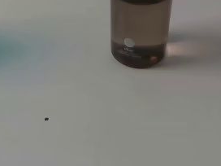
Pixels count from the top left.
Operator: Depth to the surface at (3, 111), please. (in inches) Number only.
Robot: 19.8
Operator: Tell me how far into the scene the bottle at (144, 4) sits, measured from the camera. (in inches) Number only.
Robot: 19.1
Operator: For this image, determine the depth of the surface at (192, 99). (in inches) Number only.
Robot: 20.3
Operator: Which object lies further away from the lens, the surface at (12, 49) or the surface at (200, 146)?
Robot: surface at (12, 49)
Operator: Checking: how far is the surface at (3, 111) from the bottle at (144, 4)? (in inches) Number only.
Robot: 7.0
